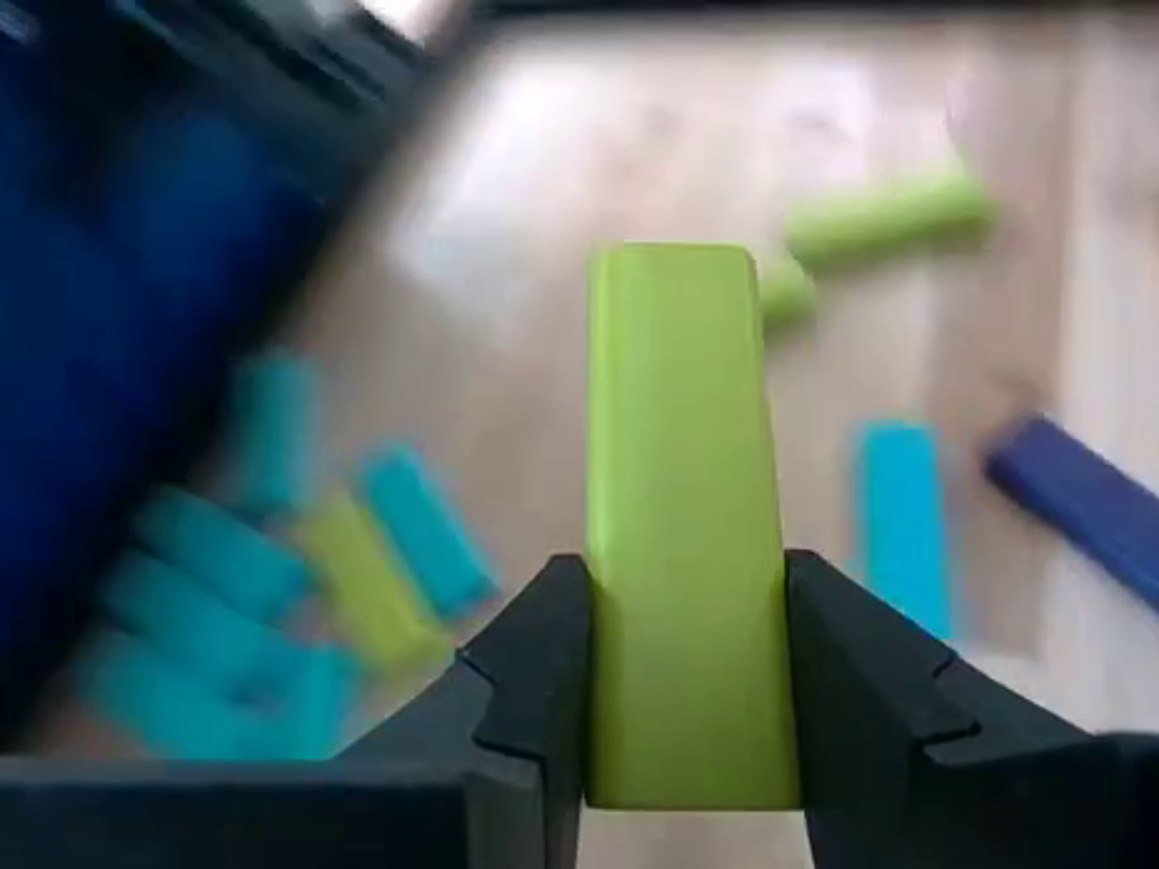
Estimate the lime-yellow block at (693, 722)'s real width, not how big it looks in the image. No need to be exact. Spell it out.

Twenty-three millimetres.

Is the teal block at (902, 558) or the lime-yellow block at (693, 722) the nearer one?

The lime-yellow block.

